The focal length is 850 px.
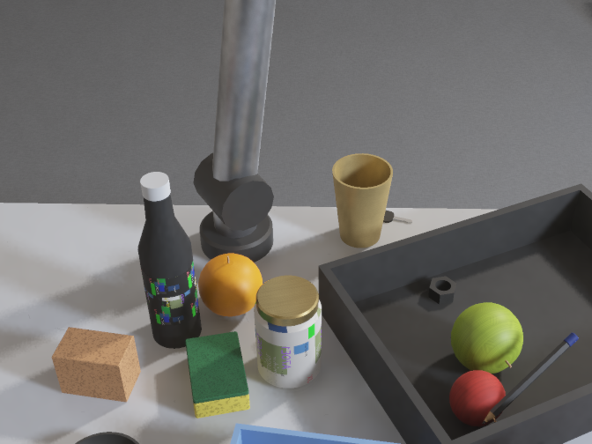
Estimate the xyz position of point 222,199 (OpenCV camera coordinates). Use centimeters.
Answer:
(-9.3, -2.8, 108.0)

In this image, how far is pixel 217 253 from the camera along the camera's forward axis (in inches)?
44.86

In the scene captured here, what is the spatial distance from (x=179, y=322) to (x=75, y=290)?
0.19m

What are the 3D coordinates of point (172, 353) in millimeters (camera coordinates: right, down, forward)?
(-149, 158, 1031)

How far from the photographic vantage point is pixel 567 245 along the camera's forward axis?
1.17m

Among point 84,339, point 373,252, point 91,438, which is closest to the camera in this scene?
point 91,438

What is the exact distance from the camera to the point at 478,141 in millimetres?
2801

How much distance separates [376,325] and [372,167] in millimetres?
230

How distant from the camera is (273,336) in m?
0.93

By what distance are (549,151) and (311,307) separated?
202.7 centimetres

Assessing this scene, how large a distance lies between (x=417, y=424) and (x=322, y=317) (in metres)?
0.23

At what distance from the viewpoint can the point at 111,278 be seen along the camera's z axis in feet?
3.73

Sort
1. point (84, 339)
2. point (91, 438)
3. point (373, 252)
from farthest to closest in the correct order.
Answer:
point (373, 252), point (84, 339), point (91, 438)

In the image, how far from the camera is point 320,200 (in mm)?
2566

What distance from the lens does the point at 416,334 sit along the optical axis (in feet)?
3.42

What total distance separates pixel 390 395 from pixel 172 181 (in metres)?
1.82

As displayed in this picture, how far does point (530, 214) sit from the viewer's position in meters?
1.13

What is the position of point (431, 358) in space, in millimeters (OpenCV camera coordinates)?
(162, 164, 1012)

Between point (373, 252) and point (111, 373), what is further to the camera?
point (373, 252)

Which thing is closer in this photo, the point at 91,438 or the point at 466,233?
the point at 91,438

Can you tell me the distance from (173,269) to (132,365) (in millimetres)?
123

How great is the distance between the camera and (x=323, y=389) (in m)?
0.98
